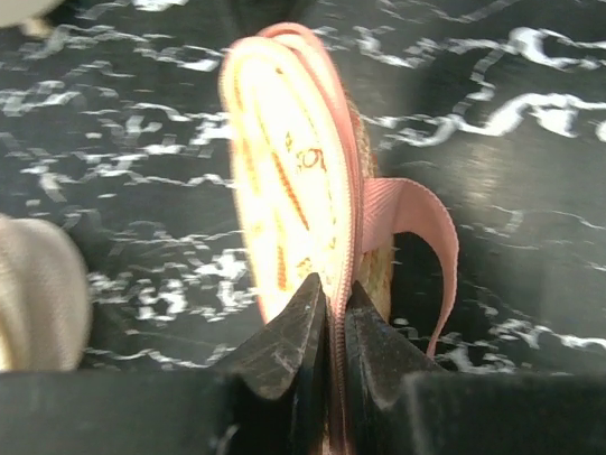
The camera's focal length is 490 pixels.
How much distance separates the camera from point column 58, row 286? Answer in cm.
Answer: About 37.5 cm from the camera.
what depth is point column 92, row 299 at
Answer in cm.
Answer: Depth: 40.1 cm.
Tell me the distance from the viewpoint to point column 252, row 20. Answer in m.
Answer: Point column 252, row 20 sits about 0.217 m away.
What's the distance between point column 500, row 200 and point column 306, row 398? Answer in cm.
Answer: It's about 21.5 cm.
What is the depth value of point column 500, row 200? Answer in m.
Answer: It's 0.261 m away.
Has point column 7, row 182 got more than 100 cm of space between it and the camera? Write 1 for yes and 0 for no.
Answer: 0
